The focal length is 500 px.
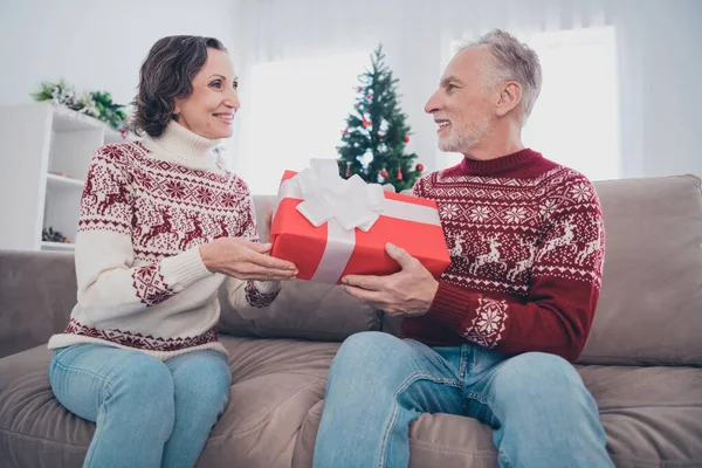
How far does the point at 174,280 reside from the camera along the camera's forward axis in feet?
3.14

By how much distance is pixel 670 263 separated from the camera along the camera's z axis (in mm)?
1258

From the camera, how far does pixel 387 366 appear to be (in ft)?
2.79

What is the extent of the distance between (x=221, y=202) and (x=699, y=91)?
4.09m

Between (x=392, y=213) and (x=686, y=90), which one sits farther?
(x=686, y=90)

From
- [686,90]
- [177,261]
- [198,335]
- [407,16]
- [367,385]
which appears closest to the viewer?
[367,385]

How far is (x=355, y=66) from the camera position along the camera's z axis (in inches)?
187

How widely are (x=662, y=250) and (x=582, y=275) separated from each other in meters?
0.50

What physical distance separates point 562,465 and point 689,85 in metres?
4.22

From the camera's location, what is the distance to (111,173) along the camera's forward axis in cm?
107

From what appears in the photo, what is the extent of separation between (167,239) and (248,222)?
24 centimetres

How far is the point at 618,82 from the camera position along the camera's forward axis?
4035mm

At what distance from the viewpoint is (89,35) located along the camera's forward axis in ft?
11.8

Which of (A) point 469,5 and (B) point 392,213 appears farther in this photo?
(A) point 469,5

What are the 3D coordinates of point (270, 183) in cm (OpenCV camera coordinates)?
(-80, -51, 497)

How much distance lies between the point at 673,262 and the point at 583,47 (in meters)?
3.53

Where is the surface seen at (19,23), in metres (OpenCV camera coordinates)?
(-2.03, -1.29, 3.04)

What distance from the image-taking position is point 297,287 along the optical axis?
1507 mm

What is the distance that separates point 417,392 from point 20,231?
2.69 metres

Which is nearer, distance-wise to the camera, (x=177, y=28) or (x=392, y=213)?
(x=392, y=213)

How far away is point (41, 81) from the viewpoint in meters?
3.19

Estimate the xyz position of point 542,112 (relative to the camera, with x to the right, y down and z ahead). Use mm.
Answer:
(1598, -1012, 4145)

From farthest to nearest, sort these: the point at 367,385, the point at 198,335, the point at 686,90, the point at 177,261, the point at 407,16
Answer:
the point at 407,16 > the point at 686,90 > the point at 198,335 > the point at 177,261 > the point at 367,385
